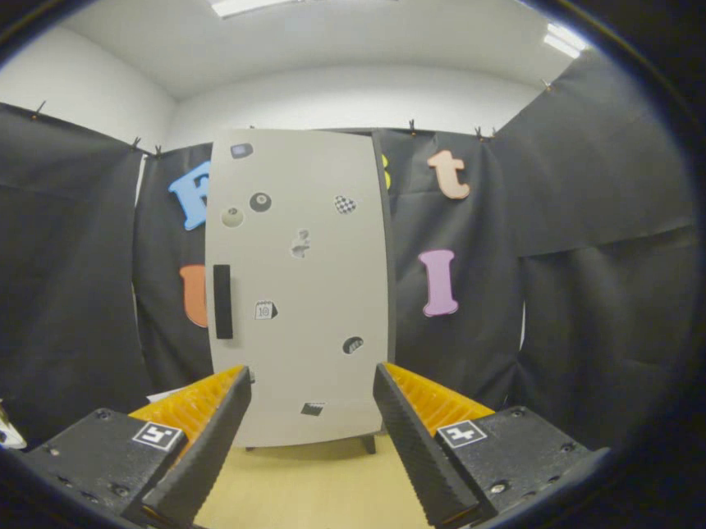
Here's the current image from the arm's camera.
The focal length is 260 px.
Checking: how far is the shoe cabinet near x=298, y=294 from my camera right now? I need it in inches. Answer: 17.6
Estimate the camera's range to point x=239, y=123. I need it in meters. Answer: 1.173
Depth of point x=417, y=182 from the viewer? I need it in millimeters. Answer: 1155
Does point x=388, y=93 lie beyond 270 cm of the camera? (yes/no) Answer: no
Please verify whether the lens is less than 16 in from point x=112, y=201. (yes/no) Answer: no
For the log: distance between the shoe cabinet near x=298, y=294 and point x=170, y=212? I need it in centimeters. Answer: 98.3
